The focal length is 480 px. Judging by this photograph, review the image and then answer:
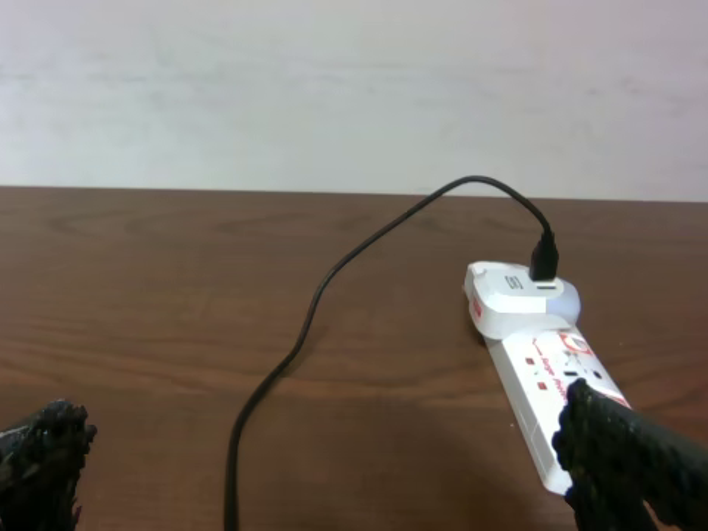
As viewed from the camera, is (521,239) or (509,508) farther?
(521,239)

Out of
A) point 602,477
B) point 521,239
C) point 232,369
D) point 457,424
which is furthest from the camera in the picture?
point 521,239

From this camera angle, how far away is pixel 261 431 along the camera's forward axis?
0.964 feet

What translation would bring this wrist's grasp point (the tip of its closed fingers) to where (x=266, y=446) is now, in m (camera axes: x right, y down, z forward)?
(-0.044, 0.075, 0.191)

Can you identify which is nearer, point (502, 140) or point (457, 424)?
point (457, 424)

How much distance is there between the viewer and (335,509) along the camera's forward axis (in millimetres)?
254

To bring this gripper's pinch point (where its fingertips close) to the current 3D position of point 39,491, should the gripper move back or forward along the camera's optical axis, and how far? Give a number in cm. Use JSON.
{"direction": "back", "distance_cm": 2.0}

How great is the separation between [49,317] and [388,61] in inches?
17.02

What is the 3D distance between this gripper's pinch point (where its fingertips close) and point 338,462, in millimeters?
202

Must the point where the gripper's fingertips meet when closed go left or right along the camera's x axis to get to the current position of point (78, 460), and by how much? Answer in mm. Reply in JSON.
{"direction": "left", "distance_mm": 43}

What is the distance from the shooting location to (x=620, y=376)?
1.178 ft

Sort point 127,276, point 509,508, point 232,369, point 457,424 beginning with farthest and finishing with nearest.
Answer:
point 127,276
point 232,369
point 457,424
point 509,508

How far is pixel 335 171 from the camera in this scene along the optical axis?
60.5 cm

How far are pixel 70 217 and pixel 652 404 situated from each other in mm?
582

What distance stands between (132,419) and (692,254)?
0.55 meters

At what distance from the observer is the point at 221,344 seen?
359mm

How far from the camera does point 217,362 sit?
1.126ft

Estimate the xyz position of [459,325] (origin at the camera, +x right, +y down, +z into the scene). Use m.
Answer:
(0.084, 0.048, 0.398)

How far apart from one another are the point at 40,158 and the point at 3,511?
25.52 inches

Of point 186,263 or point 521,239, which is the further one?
point 521,239

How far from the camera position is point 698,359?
15.02 inches

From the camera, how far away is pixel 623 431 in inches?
3.27

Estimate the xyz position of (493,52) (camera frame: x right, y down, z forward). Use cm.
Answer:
(15.3, -23.6, 54.2)

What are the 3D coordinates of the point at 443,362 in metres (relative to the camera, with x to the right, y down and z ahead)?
(0.064, 0.071, 0.360)

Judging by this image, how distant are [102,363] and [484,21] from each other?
503 mm

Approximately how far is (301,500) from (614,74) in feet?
1.83

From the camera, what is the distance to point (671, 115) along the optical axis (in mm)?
588
